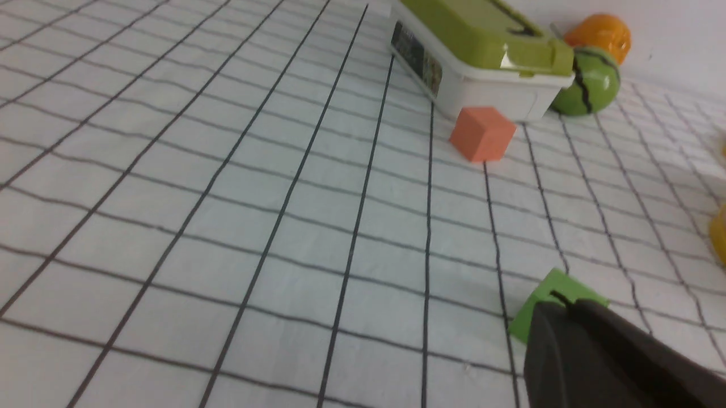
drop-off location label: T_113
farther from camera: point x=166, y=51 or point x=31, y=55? I think point x=166, y=51.
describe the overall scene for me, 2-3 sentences A white surface with a dark grid of lines fills most of the view, with a few colorful objects toward the top and right. There's a small orange-red block, a green block by the dark gripper at the lower right, and a white container with a green top at the back. Round green and orange items sit beside that container, and something yellow is cut off at the right edge.
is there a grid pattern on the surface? Yes, dark lines form a grid across it.
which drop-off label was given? The drop-off label is T_113.
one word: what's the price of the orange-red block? Unknown
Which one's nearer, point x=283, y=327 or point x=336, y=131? It looks like point x=283, y=327 is nearer.
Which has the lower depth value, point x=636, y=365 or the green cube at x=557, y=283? Closer: point x=636, y=365
